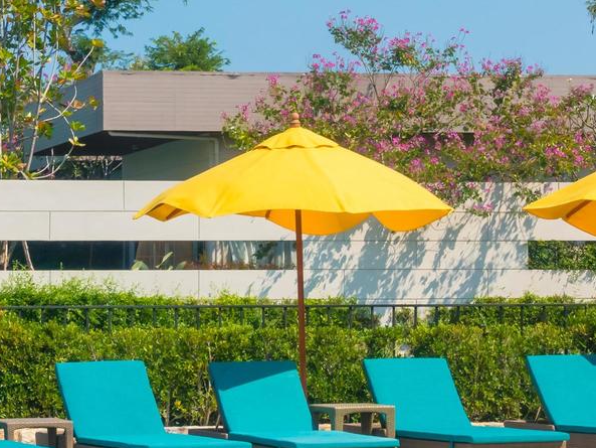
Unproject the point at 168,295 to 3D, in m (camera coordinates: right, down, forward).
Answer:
(-2.04, 1.13, 23.86)

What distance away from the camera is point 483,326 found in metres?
15.7

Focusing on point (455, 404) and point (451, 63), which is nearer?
point (455, 404)

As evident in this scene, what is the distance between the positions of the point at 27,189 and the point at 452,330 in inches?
395

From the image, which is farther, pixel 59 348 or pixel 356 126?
pixel 356 126

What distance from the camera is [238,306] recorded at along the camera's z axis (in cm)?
1578

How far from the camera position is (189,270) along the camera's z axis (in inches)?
963

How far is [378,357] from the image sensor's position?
47.4ft

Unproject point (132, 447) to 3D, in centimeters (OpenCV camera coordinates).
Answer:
(-120, 162, 1095)

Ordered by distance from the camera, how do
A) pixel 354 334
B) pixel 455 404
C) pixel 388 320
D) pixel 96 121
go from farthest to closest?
pixel 96 121 > pixel 388 320 > pixel 354 334 > pixel 455 404

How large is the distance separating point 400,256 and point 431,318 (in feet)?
33.2

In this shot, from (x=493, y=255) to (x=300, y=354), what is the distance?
14435 millimetres

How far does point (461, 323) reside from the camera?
15783 mm

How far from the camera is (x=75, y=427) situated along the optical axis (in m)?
11.7

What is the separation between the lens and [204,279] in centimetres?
2445

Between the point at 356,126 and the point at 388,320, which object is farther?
the point at 356,126

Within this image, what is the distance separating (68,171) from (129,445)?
30.2 m

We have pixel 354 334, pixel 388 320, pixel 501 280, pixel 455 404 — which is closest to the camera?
pixel 455 404

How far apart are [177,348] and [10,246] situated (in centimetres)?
992

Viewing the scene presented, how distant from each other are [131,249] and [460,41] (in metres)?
9.57

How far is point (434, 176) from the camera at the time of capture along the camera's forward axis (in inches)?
1094

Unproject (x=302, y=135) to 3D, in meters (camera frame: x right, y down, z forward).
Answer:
(0.03, -0.74, 12.65)

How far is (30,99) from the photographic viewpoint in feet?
94.0
